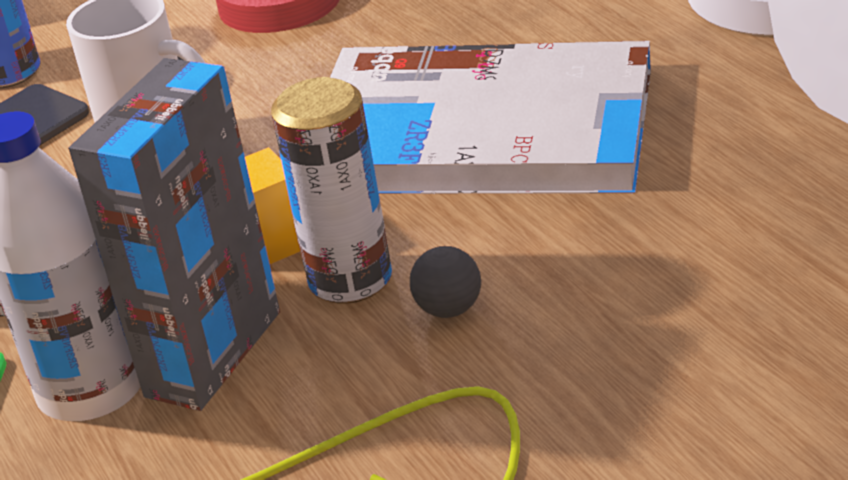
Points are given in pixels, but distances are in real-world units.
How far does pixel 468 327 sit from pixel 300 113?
0.161 meters

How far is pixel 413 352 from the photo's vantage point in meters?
0.959

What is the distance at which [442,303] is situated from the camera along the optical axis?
95.7cm

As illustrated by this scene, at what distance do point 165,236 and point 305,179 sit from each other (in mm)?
105

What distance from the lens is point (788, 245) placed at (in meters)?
0.996

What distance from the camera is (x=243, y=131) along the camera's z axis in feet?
3.879

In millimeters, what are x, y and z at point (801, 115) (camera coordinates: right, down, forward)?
(254, -84, 1108)

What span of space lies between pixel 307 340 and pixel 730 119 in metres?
0.339

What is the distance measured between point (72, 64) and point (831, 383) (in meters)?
0.677

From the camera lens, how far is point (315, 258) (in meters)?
0.985

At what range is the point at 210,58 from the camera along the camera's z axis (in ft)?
4.186

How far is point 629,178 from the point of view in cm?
105.5

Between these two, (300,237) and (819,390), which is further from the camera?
(300,237)

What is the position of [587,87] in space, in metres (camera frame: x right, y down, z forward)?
(0.112, -0.104, 1.125)

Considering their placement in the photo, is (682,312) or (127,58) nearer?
(682,312)

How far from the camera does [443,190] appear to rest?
1.087 metres

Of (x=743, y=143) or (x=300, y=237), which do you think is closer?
(x=300, y=237)
